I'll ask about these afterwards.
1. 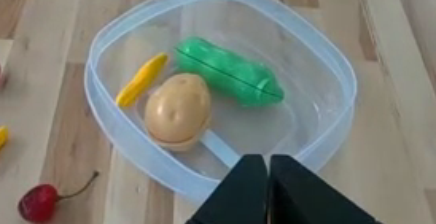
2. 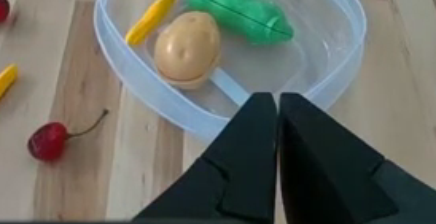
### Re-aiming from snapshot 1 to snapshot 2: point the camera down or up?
Down

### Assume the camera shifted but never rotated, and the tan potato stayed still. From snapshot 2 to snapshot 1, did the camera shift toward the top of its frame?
Yes

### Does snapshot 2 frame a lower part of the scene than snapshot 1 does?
Yes

